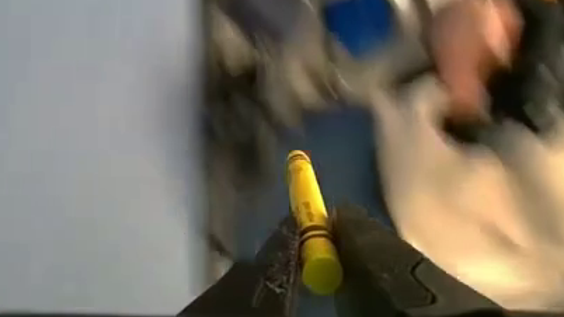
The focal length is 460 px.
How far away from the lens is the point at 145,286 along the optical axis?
8.34 inches

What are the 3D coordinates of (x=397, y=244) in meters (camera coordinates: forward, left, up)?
(0.080, -0.020, -0.015)

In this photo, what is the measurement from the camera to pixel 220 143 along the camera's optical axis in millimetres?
275

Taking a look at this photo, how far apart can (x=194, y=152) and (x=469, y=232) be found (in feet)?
1.652

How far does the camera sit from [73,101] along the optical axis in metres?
0.207

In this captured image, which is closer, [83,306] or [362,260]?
[362,260]

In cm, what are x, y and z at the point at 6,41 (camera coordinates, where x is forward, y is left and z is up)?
(18.8, 11.9, 5.1)

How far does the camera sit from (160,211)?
231 mm

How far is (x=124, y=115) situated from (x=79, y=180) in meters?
0.044

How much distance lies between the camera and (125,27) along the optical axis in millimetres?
244

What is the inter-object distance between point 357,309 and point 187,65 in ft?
0.750

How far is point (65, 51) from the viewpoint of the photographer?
0.689 feet

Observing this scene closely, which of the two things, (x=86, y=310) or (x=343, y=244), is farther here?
(x=86, y=310)

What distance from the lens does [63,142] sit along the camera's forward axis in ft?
0.649

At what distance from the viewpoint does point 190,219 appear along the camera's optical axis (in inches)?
9.63

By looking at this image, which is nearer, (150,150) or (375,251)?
(375,251)

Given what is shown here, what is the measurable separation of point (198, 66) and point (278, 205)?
10.1 centimetres

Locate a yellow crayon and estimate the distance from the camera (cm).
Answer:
(307, 225), 9.1 cm
